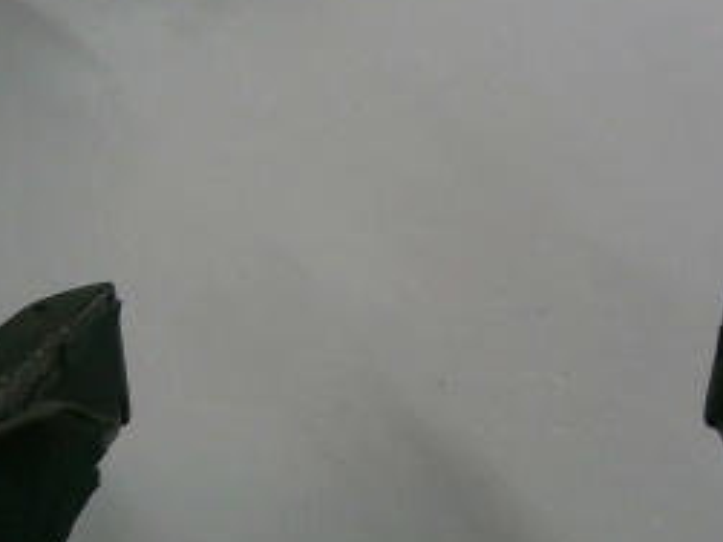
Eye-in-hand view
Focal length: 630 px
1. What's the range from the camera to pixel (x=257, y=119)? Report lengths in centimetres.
About 21.9 centimeters
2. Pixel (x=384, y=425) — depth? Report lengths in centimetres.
About 16.7 centimeters
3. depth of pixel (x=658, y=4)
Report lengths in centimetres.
About 24.9 centimeters
